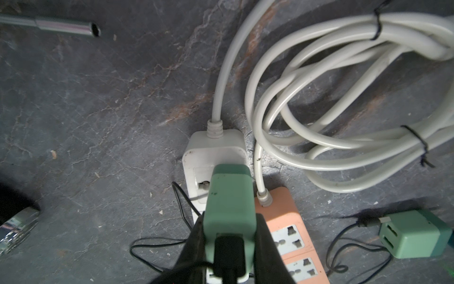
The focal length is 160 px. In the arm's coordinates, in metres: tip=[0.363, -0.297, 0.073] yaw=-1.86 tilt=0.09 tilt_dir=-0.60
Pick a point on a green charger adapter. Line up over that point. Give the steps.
Green charger adapter: at (415, 235)
Spot straight below the gripper: (227, 167)
Error right in the picture ≈ 0.189 m
Error up in the picture ≈ -0.063 m
Picture right, in the arm's axes = (cos(yaw), sin(yaw)) = (cos(-1.86), sin(-1.86)) = (-0.285, -0.958)
Picture up, in the arm's axes = (-sin(yaw), cos(yaw)) = (0.958, -0.285)
Move = error right × picture right + error up × picture up = 0.189 × (-0.285, -0.958) + (-0.063) × (0.958, -0.285) = (-0.114, -0.163) m
Goal = tip + move = (0.363, -0.297) + (-0.114, -0.163) = (0.249, -0.460) m
Distance to move = √((-0.114)² + (-0.163)²) = 0.199 m
Already lined up (within 0.02 m)? 0.199 ≥ 0.02, so no
